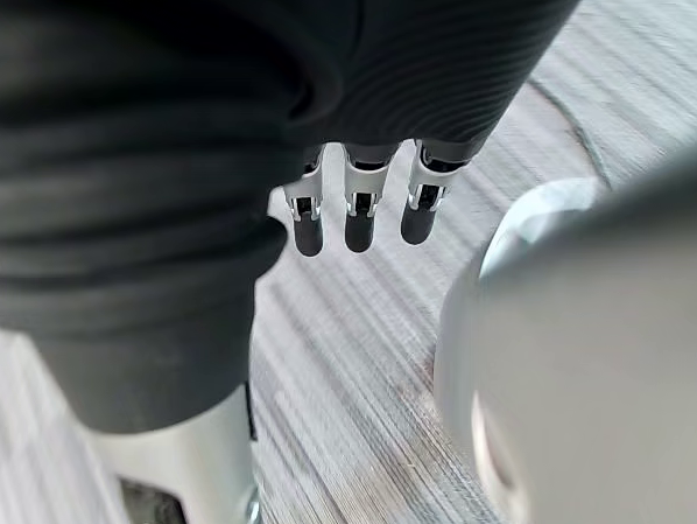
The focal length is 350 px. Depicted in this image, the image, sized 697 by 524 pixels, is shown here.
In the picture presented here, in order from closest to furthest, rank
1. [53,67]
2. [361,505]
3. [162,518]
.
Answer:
1. [53,67]
2. [162,518]
3. [361,505]

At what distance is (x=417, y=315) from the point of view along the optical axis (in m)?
0.571

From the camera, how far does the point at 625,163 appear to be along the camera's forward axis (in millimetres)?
546

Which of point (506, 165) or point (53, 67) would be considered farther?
point (506, 165)

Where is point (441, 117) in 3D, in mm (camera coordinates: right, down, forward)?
(22, -35, 89)

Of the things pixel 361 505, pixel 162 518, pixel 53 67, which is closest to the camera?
pixel 53 67

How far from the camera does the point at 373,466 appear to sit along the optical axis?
542 millimetres

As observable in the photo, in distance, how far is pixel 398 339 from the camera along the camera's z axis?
0.572 m

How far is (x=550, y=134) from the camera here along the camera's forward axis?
0.579 metres

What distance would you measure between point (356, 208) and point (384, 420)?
46.4cm

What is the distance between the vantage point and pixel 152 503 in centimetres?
6.0

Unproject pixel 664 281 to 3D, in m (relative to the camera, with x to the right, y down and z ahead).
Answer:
(0.136, 0.009, 0.157)

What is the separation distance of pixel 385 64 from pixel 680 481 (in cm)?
18.6

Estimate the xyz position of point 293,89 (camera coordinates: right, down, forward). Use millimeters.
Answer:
(-9, -28, 58)

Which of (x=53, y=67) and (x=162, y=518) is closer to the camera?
(x=53, y=67)

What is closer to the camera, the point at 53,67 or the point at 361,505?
the point at 53,67

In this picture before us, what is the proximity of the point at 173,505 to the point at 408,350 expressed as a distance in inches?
20.80

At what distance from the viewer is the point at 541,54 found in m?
0.077

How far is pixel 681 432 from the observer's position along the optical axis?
0.139m

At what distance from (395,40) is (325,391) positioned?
58.0 cm

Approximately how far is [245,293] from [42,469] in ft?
3.286

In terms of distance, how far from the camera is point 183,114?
0.045 meters

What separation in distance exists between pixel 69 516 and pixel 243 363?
0.947 meters
